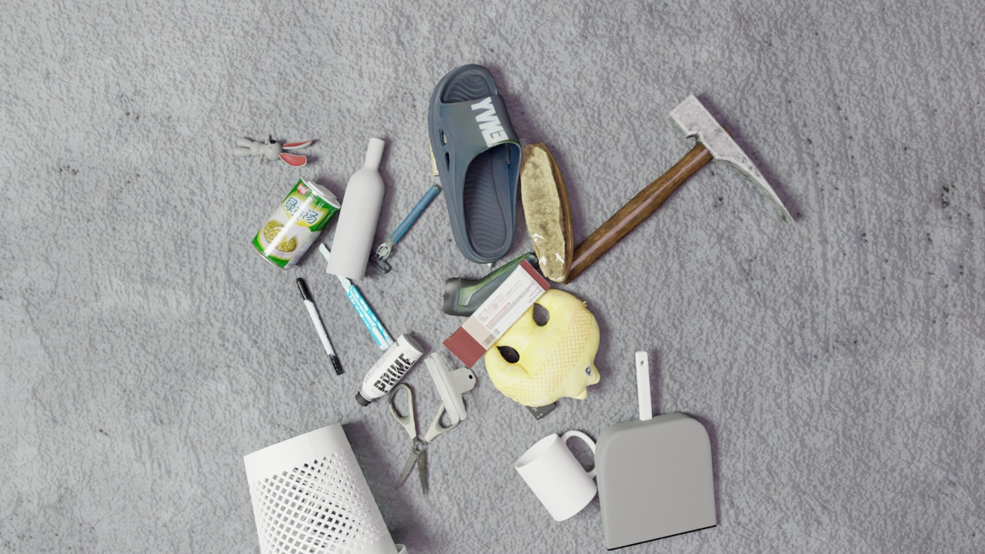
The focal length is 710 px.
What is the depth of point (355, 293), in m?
1.00
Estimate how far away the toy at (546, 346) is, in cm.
96.4
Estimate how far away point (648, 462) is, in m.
0.94
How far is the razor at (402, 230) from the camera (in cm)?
99.3
